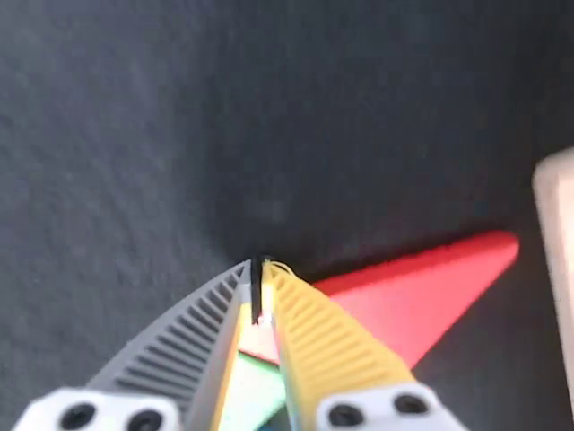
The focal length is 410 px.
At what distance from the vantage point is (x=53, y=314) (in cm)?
11.9

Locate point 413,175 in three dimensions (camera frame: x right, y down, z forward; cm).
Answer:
(3.5, -0.9, 10.5)

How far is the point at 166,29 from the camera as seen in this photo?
0.085 meters

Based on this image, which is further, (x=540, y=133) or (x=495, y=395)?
(x=495, y=395)

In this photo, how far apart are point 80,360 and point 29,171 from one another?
0.209ft

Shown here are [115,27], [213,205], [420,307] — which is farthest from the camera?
[420,307]

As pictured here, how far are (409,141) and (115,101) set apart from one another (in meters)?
0.069

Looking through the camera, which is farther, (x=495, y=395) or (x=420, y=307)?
(x=495, y=395)

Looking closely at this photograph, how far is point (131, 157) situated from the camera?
97 millimetres

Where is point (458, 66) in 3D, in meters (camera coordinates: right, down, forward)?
(0.040, -0.032, 0.091)

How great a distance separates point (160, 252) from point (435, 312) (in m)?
0.085

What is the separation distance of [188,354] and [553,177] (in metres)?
0.100

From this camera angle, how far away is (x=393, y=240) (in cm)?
11.6

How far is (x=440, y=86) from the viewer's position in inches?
3.70

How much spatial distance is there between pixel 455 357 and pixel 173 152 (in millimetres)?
112

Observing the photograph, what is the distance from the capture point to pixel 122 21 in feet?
0.276

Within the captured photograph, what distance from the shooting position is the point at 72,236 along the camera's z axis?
0.351 ft

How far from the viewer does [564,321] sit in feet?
0.429

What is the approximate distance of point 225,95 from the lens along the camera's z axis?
0.091 meters

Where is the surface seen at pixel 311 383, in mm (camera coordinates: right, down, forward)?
(7, 35, 83)

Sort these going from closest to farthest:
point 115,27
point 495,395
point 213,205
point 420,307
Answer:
point 115,27, point 213,205, point 420,307, point 495,395

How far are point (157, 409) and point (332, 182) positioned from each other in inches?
2.49
